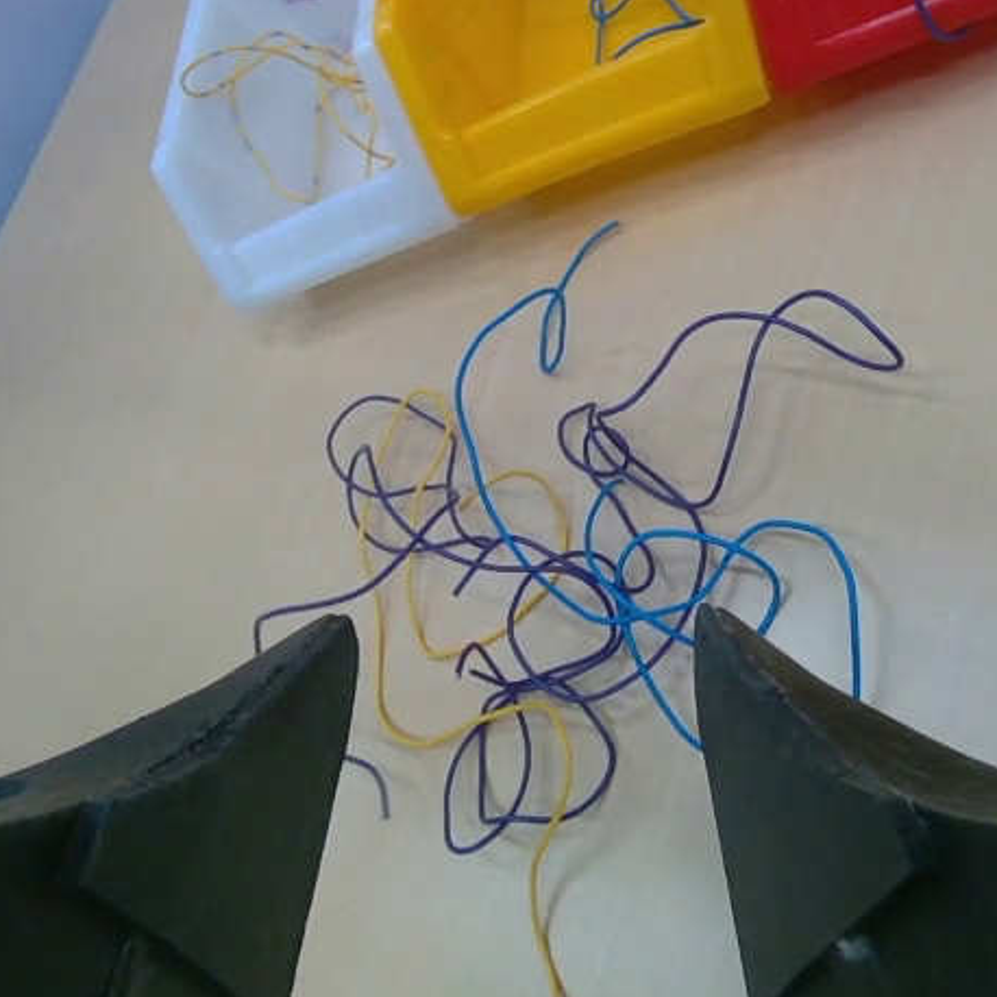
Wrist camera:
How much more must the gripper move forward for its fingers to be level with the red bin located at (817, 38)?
19.0 centimeters along the approach axis.

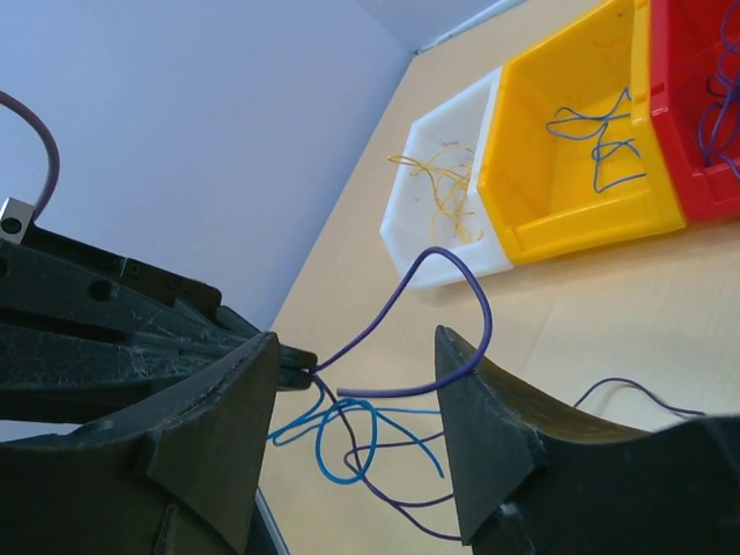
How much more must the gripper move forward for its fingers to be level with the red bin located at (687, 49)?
20.4 centimeters along the approach axis.

